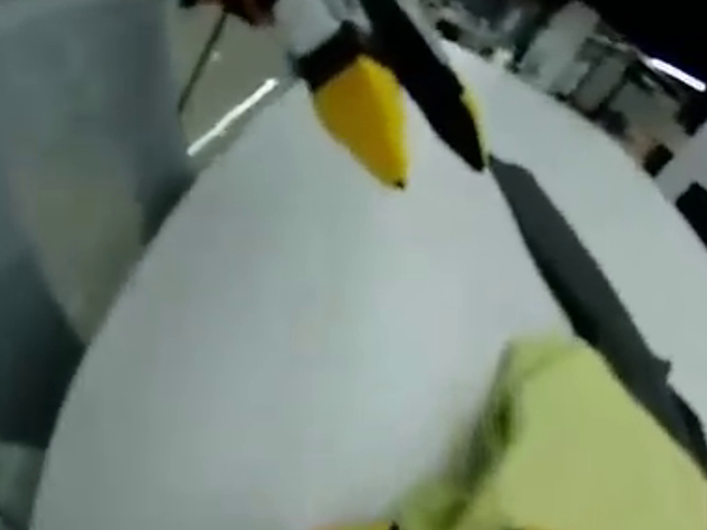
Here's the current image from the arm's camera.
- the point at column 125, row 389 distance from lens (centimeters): 14.6
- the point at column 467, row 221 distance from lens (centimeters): 33.4
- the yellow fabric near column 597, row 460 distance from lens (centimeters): 17.7
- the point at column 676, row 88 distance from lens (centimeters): 324.1
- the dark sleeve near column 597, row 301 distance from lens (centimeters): 31.8
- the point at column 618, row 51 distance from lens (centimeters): 383.4
